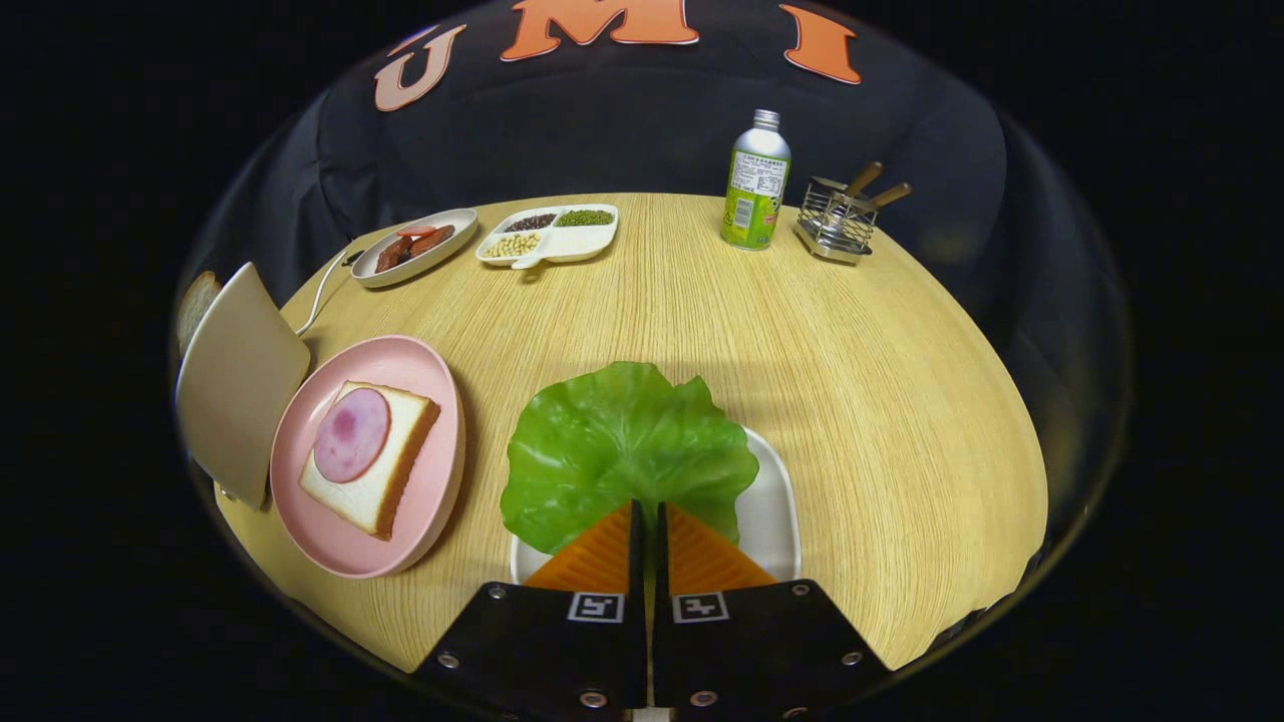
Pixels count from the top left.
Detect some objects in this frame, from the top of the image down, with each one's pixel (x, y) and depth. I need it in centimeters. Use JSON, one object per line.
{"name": "green bottle", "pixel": [761, 158], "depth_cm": 24.9}
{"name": "metal wire basket", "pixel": [835, 225], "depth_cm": 31.8}
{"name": "white divided plate", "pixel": [556, 245], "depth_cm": 32.5}
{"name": "white divided plate", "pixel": [765, 510], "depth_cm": 14.6}

